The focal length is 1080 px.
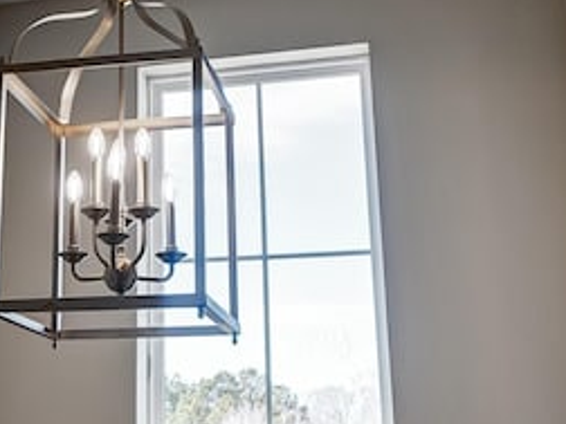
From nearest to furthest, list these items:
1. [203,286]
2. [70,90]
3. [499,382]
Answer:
[203,286], [70,90], [499,382]

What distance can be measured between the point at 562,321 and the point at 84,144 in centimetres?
146

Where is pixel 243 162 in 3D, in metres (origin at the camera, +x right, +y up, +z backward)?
(-0.13, 0.16, -3.50)

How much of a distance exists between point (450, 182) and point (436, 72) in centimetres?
35

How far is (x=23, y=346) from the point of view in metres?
3.42

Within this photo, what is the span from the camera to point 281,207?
345cm

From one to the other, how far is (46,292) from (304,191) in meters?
0.88

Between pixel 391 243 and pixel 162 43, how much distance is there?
1.00m

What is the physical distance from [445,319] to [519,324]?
0.20 metres

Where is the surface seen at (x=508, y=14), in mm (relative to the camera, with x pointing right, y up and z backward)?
(679, 605, -3401)

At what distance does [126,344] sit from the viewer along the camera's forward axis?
335cm

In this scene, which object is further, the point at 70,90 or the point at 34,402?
the point at 34,402

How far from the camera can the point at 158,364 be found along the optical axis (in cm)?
340

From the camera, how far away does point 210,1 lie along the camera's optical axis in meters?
3.58

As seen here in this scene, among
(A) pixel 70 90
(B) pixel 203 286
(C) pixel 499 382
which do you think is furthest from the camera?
(C) pixel 499 382

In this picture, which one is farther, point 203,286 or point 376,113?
point 376,113

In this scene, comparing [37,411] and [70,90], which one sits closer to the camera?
[70,90]

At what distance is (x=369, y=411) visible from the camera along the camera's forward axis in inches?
129

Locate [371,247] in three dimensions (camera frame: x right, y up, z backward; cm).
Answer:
(26, -11, -336)

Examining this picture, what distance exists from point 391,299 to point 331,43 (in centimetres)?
83

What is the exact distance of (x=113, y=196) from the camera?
1.83 m

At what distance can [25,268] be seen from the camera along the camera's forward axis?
3.46m

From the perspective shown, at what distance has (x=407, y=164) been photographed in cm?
335
